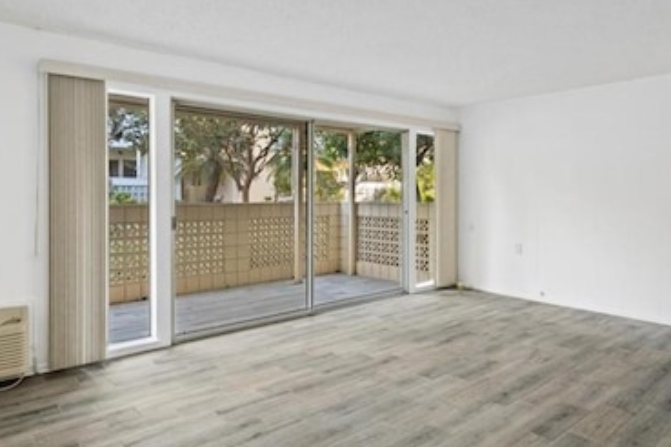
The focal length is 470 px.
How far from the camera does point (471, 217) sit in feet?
19.8

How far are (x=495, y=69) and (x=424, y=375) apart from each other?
273cm

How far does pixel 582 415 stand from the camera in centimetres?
266

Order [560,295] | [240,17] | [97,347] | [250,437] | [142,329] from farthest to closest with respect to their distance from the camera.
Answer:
[560,295]
[142,329]
[97,347]
[240,17]
[250,437]

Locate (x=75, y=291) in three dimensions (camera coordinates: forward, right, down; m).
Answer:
(3.31, -1.81, 0.46)

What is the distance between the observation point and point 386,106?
209 inches

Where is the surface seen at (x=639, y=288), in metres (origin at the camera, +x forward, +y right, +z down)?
(4.61, 2.96, 0.61)

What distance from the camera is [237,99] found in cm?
402

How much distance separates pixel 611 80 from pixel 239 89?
3626mm

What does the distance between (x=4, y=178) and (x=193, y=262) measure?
300 centimetres

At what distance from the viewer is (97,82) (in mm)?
3340

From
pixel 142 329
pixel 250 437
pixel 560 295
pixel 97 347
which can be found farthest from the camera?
pixel 560 295

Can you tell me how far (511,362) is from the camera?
3457 millimetres

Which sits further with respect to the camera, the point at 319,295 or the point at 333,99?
the point at 319,295

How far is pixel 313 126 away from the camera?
4711 millimetres

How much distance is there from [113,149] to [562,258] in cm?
491

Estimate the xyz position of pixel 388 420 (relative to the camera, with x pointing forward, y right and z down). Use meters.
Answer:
(2.60, 0.28, 1.05)

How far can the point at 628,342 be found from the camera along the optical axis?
12.9 ft

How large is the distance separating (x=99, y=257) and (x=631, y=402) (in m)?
3.59

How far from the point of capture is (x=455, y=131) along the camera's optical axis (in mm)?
5995

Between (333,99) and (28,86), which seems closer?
(28,86)

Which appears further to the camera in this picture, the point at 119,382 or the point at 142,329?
the point at 142,329

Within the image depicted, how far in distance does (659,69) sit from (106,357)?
520cm
